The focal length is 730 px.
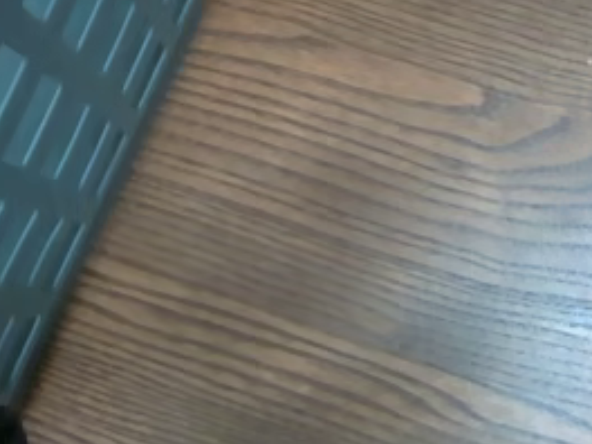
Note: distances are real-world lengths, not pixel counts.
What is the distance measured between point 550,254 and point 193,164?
0.521ft

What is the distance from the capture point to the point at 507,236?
0.989 ft

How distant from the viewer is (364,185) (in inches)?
12.38

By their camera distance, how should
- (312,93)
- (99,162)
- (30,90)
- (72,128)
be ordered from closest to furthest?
1. (30,90)
2. (72,128)
3. (99,162)
4. (312,93)

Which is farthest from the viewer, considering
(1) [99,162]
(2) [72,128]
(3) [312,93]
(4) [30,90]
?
(3) [312,93]

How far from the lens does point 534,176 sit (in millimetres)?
303

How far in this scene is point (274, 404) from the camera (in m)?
0.308

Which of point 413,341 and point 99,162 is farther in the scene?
point 413,341

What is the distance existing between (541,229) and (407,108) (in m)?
0.079

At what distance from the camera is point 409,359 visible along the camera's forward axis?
0.988 feet

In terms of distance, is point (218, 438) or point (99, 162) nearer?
point (99, 162)

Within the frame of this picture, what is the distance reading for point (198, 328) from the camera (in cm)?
31.7

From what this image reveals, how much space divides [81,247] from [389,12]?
0.164m

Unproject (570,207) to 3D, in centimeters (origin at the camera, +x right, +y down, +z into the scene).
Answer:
(11.7, -0.6, 29.9)

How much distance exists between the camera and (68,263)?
28.8 centimetres

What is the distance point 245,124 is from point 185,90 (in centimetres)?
3.2

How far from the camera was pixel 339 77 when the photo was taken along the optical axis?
0.323 m

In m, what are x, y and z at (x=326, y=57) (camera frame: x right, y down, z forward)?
(0.014, -0.074, 0.325)

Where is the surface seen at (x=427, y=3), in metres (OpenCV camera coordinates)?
(0.059, -0.099, 0.322)

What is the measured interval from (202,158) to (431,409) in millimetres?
145

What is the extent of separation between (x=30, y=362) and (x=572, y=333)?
8.46 inches

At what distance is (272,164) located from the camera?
322 millimetres
